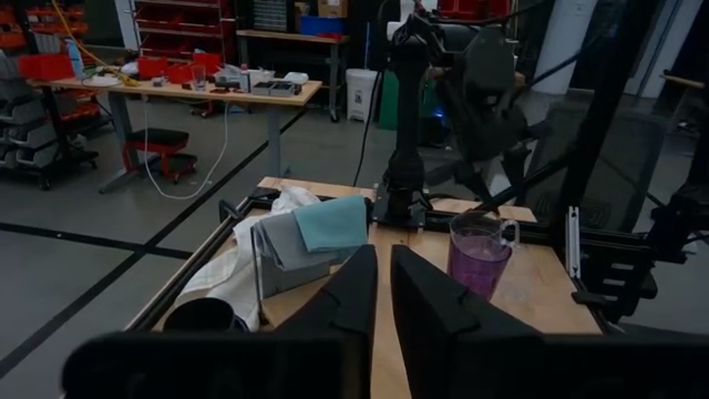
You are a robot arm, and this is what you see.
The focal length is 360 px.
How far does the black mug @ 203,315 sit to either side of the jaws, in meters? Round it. 0.20 m left, more or less.
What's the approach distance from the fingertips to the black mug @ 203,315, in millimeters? Roughly 270 mm.
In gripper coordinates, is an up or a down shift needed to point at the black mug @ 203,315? It's down.
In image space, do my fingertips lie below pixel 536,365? No.
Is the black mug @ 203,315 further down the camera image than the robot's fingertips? Yes.
